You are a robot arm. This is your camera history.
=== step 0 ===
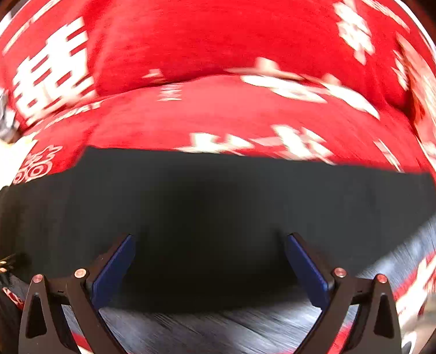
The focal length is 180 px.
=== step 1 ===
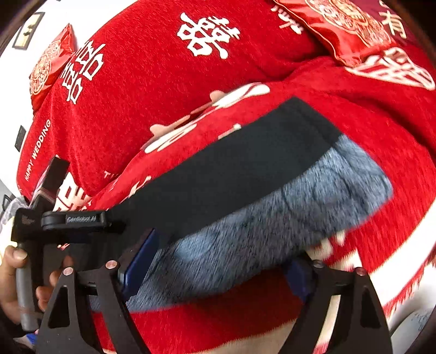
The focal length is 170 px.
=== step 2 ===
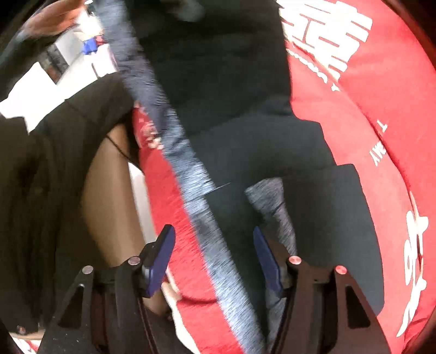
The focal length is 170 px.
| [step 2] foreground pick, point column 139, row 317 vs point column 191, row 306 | point column 139, row 317 |
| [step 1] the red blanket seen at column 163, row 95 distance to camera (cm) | 40.5 |
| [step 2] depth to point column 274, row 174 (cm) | 18.7 |
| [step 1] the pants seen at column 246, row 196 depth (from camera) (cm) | 12.0 |
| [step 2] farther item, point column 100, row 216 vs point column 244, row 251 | point column 100, row 216 |
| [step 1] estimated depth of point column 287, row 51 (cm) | 34.5 |
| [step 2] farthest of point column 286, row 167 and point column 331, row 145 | point column 331, row 145 |
